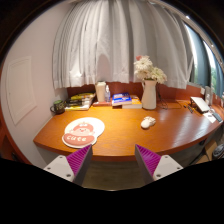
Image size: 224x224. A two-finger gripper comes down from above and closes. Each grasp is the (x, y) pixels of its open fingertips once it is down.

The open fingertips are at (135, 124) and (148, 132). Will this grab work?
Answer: No

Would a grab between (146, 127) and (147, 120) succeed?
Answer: No

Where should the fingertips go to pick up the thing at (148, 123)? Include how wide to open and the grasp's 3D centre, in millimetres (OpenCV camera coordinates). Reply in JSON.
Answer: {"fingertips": [[141, 121], [152, 126]], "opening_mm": 75, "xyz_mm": [190, 67, 455]}

